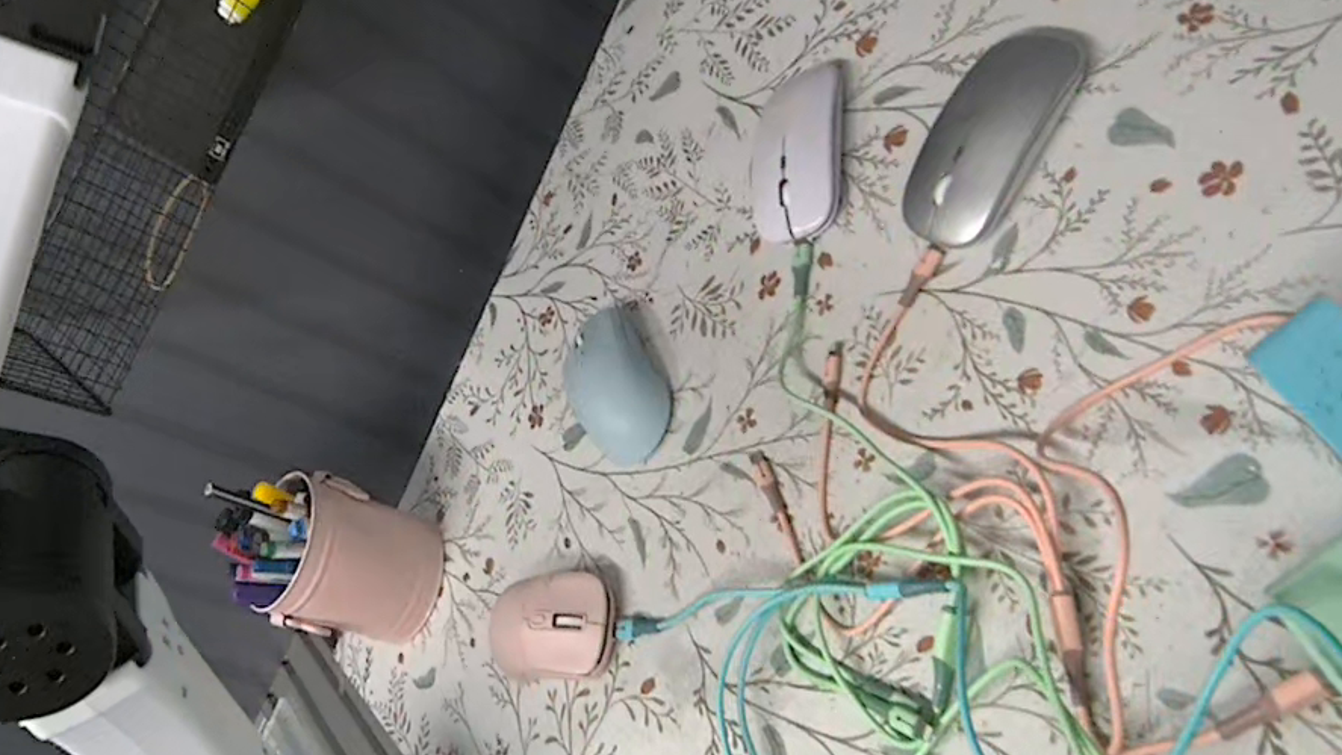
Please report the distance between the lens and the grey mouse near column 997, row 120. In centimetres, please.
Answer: 50.1 cm
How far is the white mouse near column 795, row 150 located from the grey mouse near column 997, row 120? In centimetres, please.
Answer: 13.0 cm
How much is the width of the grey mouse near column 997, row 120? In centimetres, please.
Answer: 5.6 cm
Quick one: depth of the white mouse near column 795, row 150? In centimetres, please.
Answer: 60.8 cm
